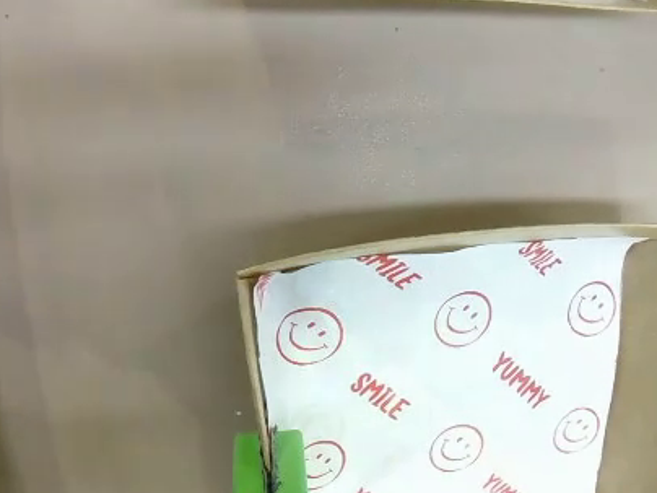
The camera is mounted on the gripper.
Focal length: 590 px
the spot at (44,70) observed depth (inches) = 5.4
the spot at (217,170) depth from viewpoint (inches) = 5.9
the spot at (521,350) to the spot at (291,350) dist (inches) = 2.6
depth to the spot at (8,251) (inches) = 5.8
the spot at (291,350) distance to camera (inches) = 6.1
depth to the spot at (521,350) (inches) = 6.5
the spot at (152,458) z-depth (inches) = 6.5
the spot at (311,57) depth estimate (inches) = 5.8
